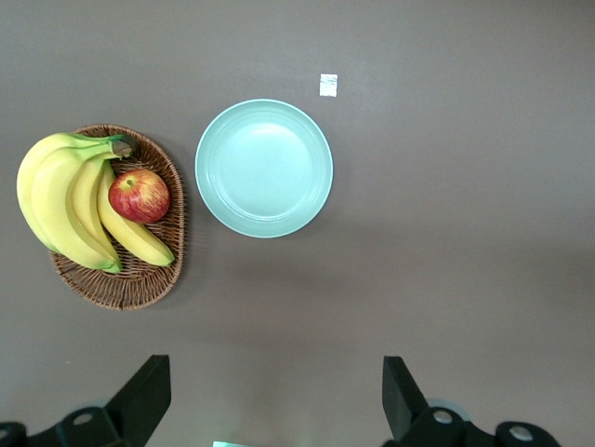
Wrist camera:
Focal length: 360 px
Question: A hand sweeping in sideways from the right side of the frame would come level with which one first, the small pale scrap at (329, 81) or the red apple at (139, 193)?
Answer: the small pale scrap

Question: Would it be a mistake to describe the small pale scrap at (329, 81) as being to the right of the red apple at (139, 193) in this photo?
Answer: no

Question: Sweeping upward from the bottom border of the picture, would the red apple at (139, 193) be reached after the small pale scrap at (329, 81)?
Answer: no

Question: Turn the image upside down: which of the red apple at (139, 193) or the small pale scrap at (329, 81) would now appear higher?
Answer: the red apple

